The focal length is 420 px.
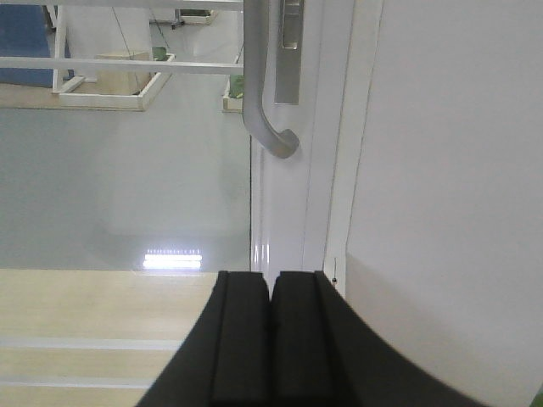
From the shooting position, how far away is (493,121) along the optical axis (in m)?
0.526

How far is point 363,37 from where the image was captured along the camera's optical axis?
0.479m

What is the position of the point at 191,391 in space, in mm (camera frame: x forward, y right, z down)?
(73, -14, 35)

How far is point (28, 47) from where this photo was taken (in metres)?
0.471

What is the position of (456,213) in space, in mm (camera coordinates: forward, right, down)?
(600, 260, 33)

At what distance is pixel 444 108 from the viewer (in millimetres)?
521

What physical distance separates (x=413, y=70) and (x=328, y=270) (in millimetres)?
317

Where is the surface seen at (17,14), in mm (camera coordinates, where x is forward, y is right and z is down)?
(452, -271, -187)

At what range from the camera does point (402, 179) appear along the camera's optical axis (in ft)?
1.895

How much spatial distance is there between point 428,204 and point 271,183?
0.745ft

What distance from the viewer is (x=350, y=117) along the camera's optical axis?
52.9 centimetres

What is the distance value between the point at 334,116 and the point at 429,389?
47.4 cm

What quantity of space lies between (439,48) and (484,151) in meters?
0.154

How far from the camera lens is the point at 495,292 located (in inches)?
26.37

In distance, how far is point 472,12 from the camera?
1.512ft

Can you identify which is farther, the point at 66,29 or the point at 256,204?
the point at 256,204

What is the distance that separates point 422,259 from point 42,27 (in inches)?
22.99

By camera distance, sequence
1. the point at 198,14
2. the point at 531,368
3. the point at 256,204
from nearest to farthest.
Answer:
the point at 198,14
the point at 256,204
the point at 531,368

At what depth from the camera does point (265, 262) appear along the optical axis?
624 millimetres

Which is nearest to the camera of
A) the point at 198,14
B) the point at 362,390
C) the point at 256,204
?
the point at 362,390

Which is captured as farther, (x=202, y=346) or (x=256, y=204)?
(x=256, y=204)

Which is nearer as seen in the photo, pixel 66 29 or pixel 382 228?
pixel 66 29

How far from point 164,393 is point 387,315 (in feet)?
2.261
